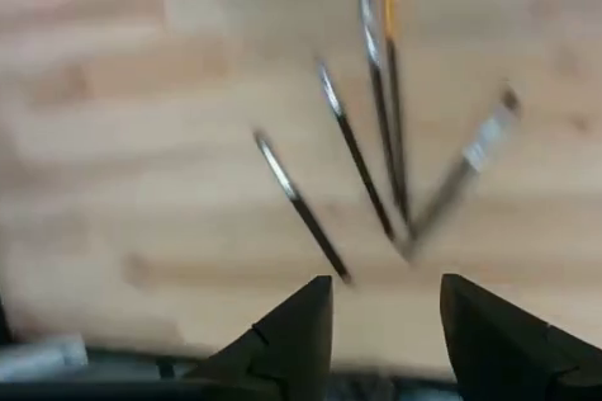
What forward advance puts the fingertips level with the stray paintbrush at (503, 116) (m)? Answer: Approx. 0.184 meters.
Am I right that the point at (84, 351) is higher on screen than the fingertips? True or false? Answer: False.
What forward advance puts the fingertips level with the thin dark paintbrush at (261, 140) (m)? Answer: Approx. 0.235 meters.
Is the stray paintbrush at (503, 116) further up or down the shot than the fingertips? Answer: In the shot, the stray paintbrush at (503, 116) appears further up.
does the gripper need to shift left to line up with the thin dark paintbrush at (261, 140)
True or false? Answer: True.
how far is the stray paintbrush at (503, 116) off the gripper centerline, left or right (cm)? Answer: It's 8.6 centimeters right.
